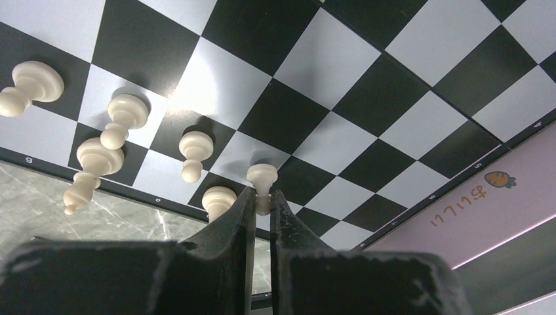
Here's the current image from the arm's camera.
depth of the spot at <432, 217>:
19.6 cm
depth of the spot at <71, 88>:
11.4 cm
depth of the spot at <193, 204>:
16.8 cm
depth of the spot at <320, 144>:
14.3 cm
